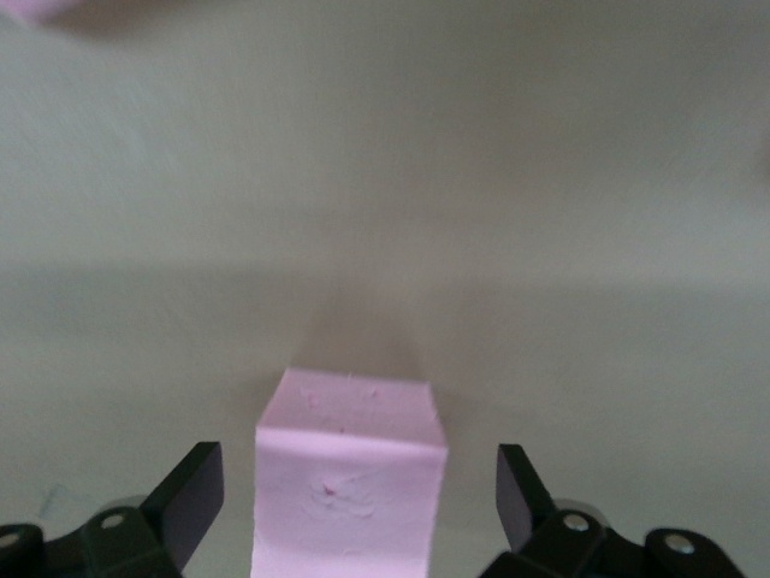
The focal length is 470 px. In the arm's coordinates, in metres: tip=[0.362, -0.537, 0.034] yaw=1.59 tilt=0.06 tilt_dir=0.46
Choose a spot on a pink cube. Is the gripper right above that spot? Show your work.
Pink cube: pixel (350, 483)
Where the gripper would land: (359, 470)
Error right in the image ~ -0.002 m
Error up in the image ~ 0.006 m, ignoring height (the point only appears below the landing spot because of the viewpoint)
Image right, in the arm's axes = (cos(yaw), sin(yaw)) = (cos(1.59), sin(1.59)) = (-0.019, 1.000)
Image up, in the arm's axes = (-sin(yaw), cos(yaw)) = (-1.000, -0.019)
Move = error right * image right + error up * image up = -0.002 * (-0.019, 1.000) + 0.006 * (-1.000, -0.019) = (-0.006, -0.002) m
Target = tip + move = (0.362, -0.537) + (-0.006, -0.002) = (0.356, -0.539) m
Distance to move = sqrt((-0.006)**2 + (-0.002)**2) = 0.006 m
Lined up (within 0.02 m)? 0.006 < 0.02, so yes
